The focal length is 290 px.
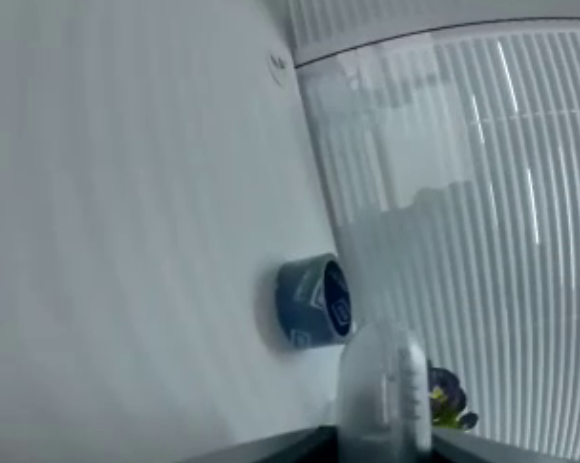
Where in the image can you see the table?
(41,185)

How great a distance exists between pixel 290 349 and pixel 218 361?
0.338 feet

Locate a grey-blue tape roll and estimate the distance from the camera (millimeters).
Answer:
(311, 303), 253 millimeters

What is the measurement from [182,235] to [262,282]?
94 millimetres

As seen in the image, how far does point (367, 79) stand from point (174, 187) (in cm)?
37.5

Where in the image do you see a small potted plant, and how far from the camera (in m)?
[449, 406], 0.231 m

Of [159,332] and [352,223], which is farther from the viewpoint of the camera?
[352,223]

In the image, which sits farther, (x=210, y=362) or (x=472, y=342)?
(x=472, y=342)

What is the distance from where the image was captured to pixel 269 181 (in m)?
0.332

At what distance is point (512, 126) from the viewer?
0.351 metres

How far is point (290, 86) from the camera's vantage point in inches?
18.03

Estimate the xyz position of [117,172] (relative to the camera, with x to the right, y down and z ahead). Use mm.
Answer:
(-99, -36, 165)

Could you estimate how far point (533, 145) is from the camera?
0.338 metres

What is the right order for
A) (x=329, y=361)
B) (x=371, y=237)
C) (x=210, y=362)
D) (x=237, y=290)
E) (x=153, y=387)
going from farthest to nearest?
(x=371, y=237), (x=329, y=361), (x=237, y=290), (x=210, y=362), (x=153, y=387)

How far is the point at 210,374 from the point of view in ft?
0.589

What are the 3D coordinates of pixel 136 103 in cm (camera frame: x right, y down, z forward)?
(-10.2, -8.5, 18.6)

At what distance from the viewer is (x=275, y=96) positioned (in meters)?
0.396

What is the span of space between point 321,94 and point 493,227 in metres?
0.353

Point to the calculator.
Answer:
[386, 462]

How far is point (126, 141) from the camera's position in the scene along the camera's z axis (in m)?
0.175

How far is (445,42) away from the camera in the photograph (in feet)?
1.259
